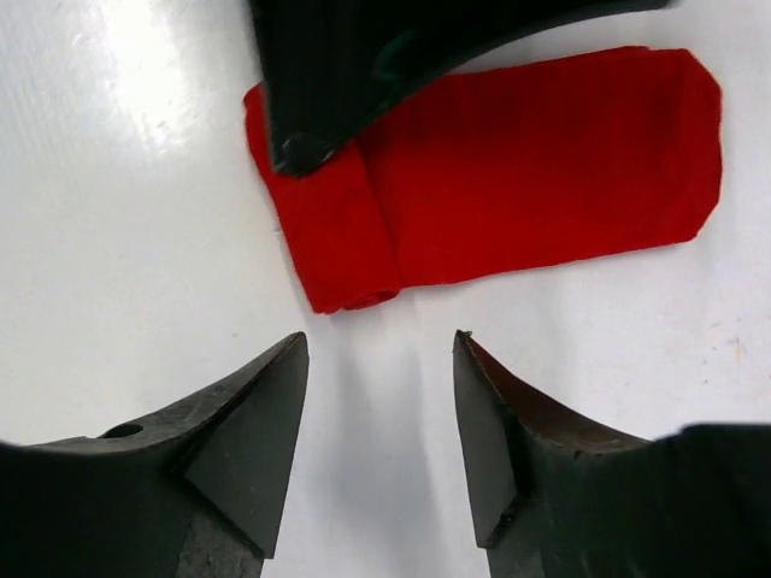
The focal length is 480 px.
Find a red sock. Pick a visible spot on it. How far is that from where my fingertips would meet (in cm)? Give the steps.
Where the fingertips would meet: pixel (378, 345), depth ≈ 14.9 cm
Red sock: pixel (580, 157), depth ≈ 19.0 cm
Forward = object depth − fingertip depth = 19.0 − 14.9 = 4.1 cm
Right of the fingertips ≈ 8.0 cm
Down from the fingertips ≈ -7.1 cm
Straight-line distance = √(forward² + right² + down²) = √(4.1² + 8.0² + (-7.1)²) = 11.5 cm
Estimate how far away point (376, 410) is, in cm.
20.2
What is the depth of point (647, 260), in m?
0.209
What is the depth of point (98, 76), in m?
0.166
